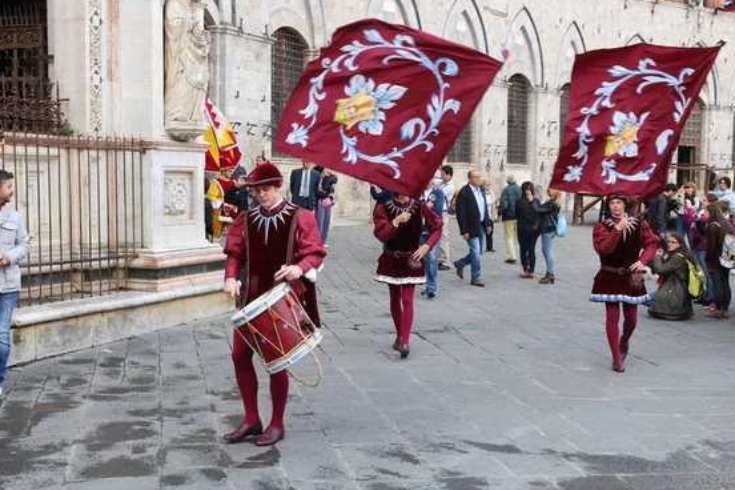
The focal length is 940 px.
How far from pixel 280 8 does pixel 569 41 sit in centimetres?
1556

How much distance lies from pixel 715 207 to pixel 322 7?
12692 mm

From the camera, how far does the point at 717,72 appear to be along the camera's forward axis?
3849cm

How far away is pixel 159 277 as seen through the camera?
9727 mm

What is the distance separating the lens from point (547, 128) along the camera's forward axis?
32.3m

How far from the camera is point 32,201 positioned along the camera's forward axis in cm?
913

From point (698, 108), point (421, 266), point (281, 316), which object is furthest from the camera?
point (698, 108)

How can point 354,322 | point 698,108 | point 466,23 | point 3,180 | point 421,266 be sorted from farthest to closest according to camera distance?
point 698,108, point 466,23, point 354,322, point 421,266, point 3,180

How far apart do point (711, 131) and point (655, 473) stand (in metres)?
36.1

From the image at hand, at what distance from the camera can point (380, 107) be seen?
640cm

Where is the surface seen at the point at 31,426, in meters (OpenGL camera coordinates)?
(-2.18, -1.18, -6.12)

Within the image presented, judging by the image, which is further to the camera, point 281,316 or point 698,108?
point 698,108

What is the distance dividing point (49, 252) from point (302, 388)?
9.43ft

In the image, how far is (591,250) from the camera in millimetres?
19460

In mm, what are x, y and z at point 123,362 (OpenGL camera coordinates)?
(-2095, -1010, -8076)

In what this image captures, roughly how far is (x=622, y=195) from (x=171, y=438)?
423 centimetres

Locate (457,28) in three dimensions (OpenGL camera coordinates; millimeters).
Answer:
(2619, 6305, -27308)

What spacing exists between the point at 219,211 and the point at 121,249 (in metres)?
4.34

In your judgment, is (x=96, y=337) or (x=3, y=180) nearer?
(x=3, y=180)

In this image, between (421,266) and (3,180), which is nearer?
(3,180)

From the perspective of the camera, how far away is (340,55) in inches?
254

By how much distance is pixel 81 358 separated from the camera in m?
8.23

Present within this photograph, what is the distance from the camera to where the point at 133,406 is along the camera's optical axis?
21.7ft
